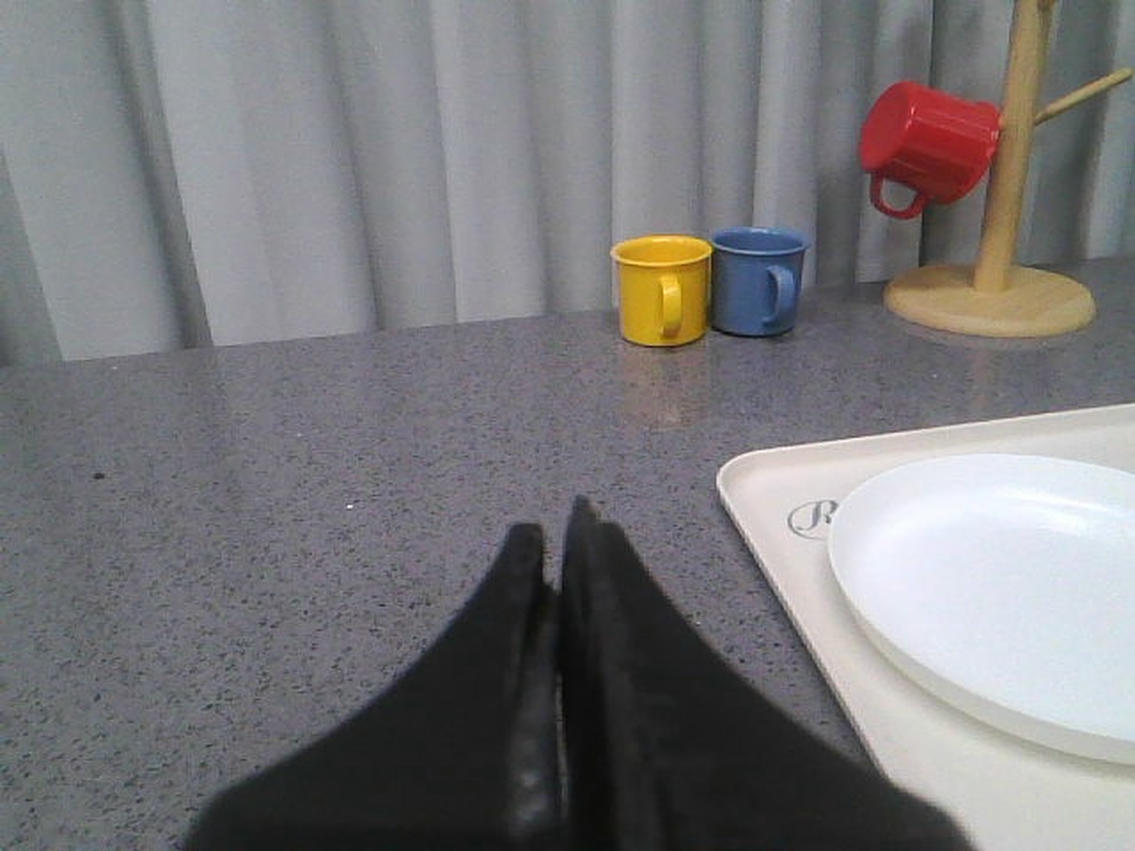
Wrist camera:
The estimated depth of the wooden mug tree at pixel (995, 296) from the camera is 68.8 centimetres.
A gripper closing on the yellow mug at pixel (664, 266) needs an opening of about 6.6 centimetres.
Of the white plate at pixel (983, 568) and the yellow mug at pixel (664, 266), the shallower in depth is the white plate.
